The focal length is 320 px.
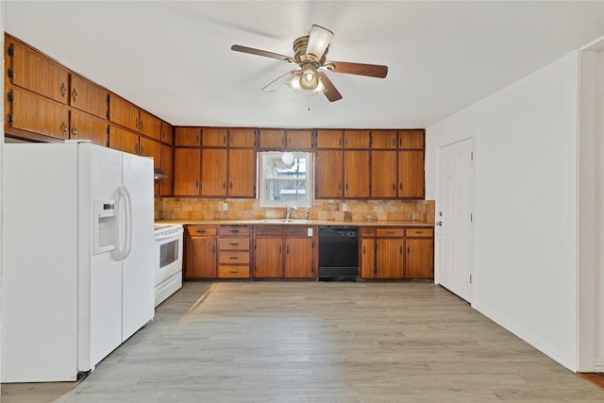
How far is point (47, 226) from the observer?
2242mm

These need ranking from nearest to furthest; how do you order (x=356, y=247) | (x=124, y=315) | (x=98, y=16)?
(x=98, y=16) < (x=124, y=315) < (x=356, y=247)

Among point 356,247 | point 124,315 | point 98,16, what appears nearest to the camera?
point 98,16

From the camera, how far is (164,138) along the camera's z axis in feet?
15.6

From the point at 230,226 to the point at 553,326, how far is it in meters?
3.79

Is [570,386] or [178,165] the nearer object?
[570,386]

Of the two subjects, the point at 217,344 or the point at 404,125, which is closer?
the point at 217,344

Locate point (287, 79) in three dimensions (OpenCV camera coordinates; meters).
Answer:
(-0.11, -0.94, 2.46)

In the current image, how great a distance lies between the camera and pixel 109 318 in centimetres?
251

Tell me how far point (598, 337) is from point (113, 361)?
12.3 ft

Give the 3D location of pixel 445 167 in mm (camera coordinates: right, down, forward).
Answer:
(1996, -471, 4430)

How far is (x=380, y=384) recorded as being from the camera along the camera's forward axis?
7.38 ft

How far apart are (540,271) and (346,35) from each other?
2529 millimetres

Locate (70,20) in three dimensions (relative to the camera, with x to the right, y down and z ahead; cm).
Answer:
(-152, -119, 210)

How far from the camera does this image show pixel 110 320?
99.3 inches

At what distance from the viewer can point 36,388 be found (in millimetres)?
2188

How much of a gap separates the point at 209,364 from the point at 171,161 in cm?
340

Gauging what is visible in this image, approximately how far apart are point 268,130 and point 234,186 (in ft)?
3.40

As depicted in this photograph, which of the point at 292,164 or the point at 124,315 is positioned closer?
the point at 124,315

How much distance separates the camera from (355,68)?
7.37ft

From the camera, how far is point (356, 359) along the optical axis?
2.56 metres

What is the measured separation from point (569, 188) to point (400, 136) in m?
2.83

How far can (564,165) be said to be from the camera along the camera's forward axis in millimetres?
2541
